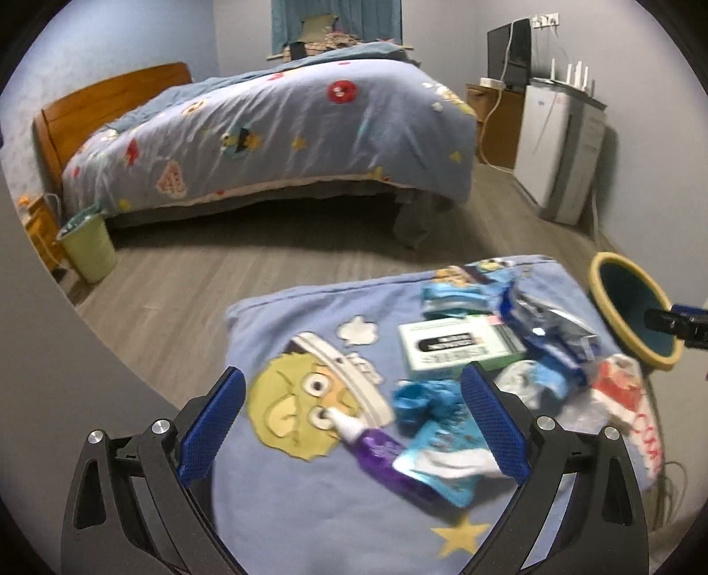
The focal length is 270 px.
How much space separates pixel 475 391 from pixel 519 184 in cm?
140.1

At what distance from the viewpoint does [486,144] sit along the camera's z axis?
131.3 cm

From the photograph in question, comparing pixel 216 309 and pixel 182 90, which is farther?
pixel 182 90

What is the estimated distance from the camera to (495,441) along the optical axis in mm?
73

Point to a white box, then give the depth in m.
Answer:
[455, 345], 0.264 m

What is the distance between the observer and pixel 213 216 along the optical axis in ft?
3.34

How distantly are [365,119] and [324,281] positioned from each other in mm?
443

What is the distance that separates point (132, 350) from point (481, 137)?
1.90m

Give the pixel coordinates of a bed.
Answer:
(265, 133)

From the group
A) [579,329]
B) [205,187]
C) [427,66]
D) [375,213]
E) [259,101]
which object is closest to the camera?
[579,329]

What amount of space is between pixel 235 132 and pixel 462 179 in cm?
66.3

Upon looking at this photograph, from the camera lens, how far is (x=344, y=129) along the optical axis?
61.8 centimetres

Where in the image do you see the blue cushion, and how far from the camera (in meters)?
[336,522], 0.171 meters

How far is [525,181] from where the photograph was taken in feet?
3.41

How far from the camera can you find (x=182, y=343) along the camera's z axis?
0.58 m

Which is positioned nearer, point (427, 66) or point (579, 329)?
point (579, 329)

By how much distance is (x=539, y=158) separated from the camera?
0.87m

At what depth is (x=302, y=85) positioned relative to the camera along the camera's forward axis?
58.0 centimetres

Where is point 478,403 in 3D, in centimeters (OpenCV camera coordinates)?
(4.7, 4.2, 9.1)

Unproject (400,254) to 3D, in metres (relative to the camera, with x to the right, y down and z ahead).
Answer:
(0.134, -0.110, 0.784)
